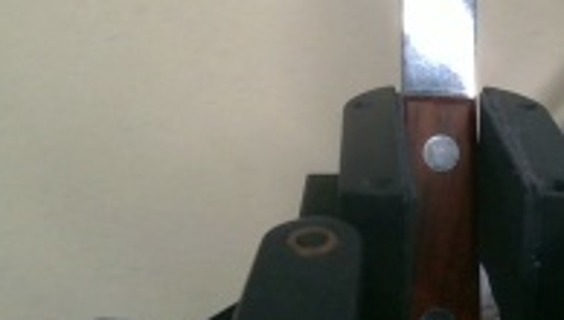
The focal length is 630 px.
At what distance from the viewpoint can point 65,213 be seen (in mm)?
176

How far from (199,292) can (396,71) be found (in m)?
0.074

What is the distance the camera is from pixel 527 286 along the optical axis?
0.237ft

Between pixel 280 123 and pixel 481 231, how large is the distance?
84mm

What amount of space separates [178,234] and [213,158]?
0.068ft

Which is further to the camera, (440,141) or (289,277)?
(440,141)

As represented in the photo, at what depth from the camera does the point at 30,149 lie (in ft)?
0.598

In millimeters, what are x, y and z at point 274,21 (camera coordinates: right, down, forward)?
(-2, -38, 172)

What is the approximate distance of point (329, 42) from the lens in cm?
16.7

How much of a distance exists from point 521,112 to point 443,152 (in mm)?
13

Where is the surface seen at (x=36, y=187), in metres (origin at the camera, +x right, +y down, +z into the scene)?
(-0.064, 0.007, 0.180)

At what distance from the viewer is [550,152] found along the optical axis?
78mm

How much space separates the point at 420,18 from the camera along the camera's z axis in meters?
0.094

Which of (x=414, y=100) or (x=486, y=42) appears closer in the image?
(x=414, y=100)

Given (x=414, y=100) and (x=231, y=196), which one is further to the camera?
(x=231, y=196)

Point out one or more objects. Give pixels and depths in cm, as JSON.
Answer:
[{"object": "knife", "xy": [437, 62], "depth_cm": 9.4}, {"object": "tray", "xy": [56, 48], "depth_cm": 18.7}]

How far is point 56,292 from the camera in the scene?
172 mm

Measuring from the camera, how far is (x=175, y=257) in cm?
16.7
